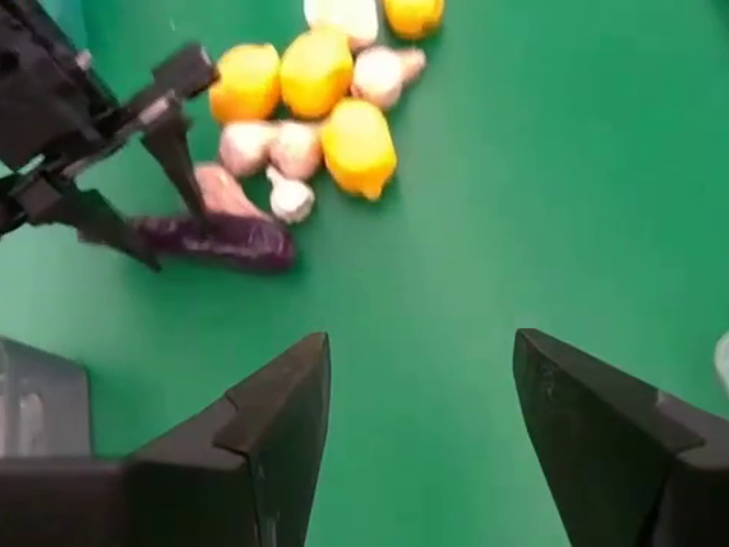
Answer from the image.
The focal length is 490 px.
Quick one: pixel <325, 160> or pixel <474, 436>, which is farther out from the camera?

pixel <325, 160>

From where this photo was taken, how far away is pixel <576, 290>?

approximately 33.5cm

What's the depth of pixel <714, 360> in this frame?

approximately 30.6cm

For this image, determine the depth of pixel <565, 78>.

approximately 38.6cm

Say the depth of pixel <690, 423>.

approximately 6.2cm

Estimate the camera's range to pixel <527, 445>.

approximately 31.1cm

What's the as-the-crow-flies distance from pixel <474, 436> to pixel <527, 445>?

approximately 3.4cm

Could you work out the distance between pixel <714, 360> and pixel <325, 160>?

approximately 30.6cm

